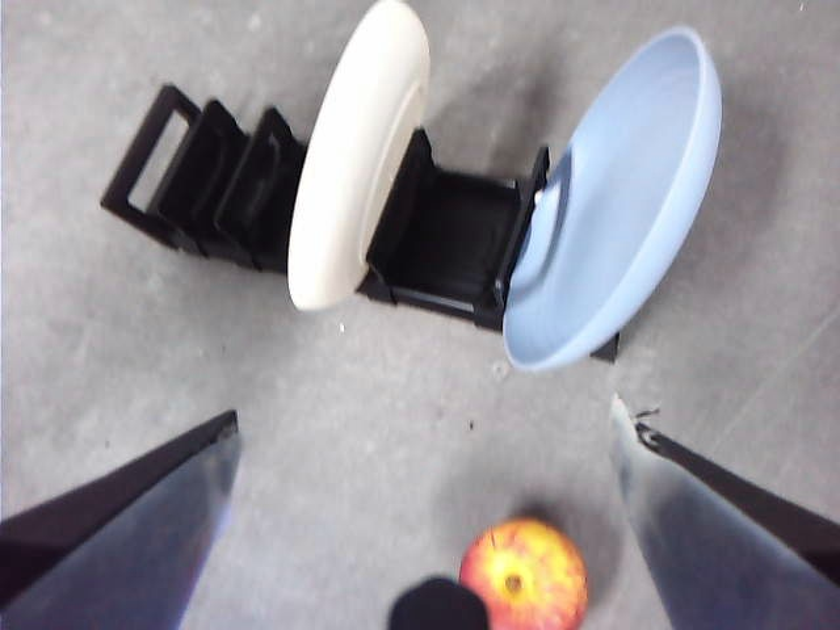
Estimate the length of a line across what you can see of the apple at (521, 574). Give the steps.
Actual span ≈ 6.7 cm
Endpoints: (460, 574), (586, 574)
Span in the image = 586 − 460 = 126 px
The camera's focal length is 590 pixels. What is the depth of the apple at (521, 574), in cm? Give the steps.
Depth = focal length × actual span ÷ span in the image = 590 × 6.7 ÷ 126 = 31.4 cm
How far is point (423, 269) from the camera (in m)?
0.455
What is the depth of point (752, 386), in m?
0.368
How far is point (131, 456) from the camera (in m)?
0.471
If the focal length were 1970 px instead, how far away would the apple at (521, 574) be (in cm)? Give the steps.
Depth = focal length × actual span ÷ span in the image = 1970 × 6.7 ÷ 126 = 104.8 cm
